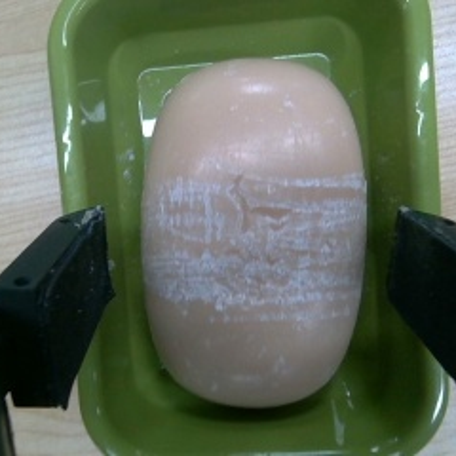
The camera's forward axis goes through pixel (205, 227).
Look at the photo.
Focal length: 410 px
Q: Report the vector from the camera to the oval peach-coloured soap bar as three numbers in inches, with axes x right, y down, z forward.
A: (0.4, -0.3, 3.3)
